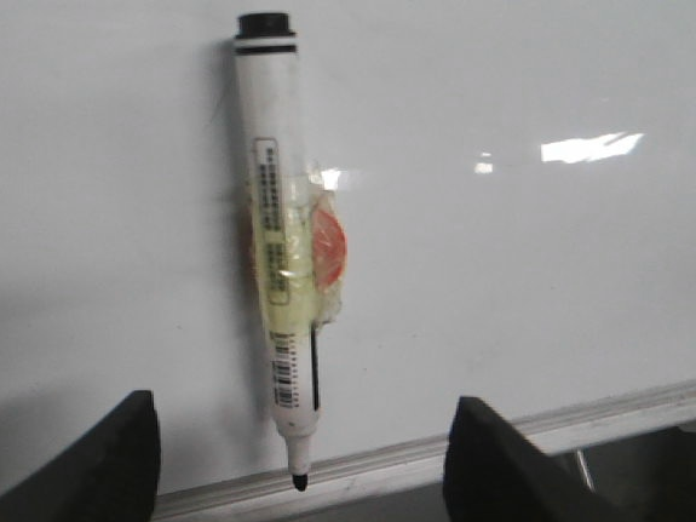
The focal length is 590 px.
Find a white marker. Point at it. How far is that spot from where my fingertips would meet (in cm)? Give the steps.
Where the fingertips would meet: at (307, 436), depth ≈ 11.6 cm
White marker: at (266, 51), depth ≈ 14.2 cm
Forward = object depth - fingertip depth = 14.2 - 11.6 = 2.6 cm
Right of the fingertips ≈ -1.0 cm
Down from the fingertips ≈ -8.4 cm
Distance = sqrt(forward^2 + right^2 + down^2) = sqrt(2.6^2 + (-1.0)^2 + (-8.4)^2) = 8.8 cm
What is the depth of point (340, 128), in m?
0.176
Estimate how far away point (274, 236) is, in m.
0.158
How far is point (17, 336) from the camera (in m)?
0.165
